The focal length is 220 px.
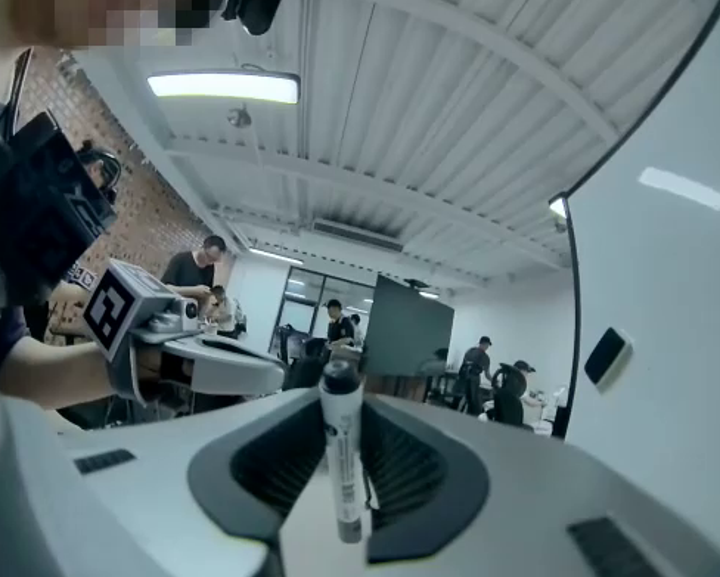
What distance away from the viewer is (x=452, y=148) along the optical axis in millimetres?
1720

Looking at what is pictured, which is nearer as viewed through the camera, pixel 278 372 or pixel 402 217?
pixel 278 372

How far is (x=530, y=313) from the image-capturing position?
11.076ft

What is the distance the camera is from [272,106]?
152.9 cm

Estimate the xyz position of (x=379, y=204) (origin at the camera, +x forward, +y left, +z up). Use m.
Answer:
(2.817, -0.270, 1.106)

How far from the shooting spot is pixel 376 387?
2.09 metres

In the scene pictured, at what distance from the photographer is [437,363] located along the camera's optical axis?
2.16 metres

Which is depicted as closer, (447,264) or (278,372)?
(278,372)

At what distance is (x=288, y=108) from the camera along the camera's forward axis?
5.053ft

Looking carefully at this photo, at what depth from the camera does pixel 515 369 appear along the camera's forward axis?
1.04 meters

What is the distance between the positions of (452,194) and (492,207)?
21.38 inches

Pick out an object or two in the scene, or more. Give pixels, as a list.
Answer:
- marker (343, 458)

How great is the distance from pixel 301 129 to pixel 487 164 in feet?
5.86

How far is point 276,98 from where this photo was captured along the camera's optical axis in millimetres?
1068

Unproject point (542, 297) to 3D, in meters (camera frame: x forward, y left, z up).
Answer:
(3.205, -3.059, -0.173)

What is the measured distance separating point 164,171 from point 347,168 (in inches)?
89.54

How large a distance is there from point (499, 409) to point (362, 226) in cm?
302.2

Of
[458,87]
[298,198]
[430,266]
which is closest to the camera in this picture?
[458,87]
